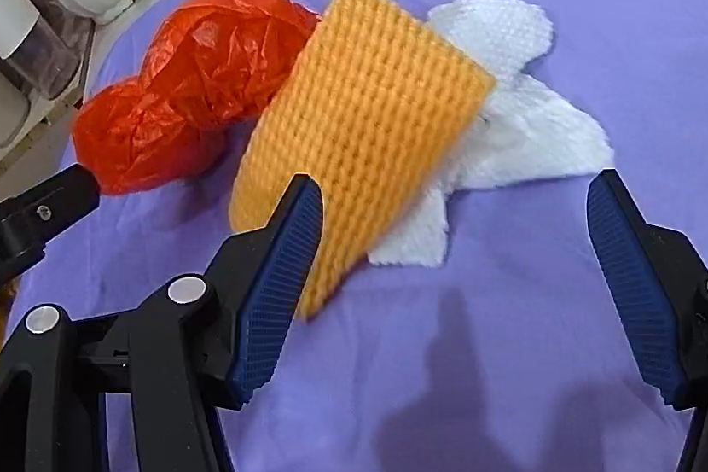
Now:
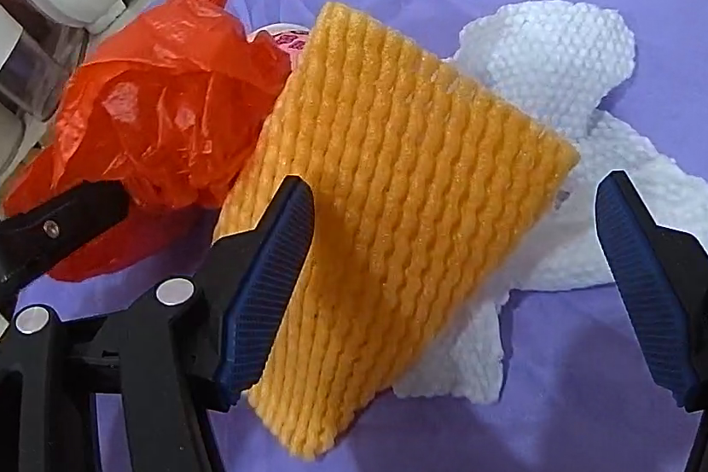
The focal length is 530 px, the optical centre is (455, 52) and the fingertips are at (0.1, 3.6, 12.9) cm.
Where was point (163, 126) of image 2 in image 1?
[232, 52]
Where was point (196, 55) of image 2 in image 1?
[261, 5]
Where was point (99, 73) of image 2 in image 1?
[192, 14]
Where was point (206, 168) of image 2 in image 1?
[259, 79]
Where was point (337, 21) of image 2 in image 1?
out of view
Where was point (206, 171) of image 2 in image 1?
[258, 82]
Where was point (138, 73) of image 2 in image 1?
[220, 15]
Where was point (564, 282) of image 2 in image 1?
[491, 179]
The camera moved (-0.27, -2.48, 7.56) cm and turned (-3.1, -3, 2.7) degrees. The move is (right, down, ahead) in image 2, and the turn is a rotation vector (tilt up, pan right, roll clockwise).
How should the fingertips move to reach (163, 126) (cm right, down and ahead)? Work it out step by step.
Match in image 1: (232, 52)
Lens distortion: too large to triangulate
Depth by eye ≈ 11.7 cm
Right of the camera ≈ -7.3 cm
Down from the camera ≈ 1.8 cm
Offset = (right, down, depth) − fingertips = (-7.3, 1.8, 11.7) − (0.1, 3.6, 12.9) = (-7.4, -1.8, -1.2) cm
Between the fingers? no
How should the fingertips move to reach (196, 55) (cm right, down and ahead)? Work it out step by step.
Match in image 1: (261, 5)
Lens distortion: too large to triangulate
Depth by eye ≈ 11.7 cm
Right of the camera ≈ -6.2 cm
Down from the camera ≈ 0.1 cm
Offset = (right, down, depth) − fingertips = (-6.2, 0.1, 11.7) − (0.1, 3.6, 12.9) = (-6.3, -3.5, -1.2) cm
Between the fingers? no
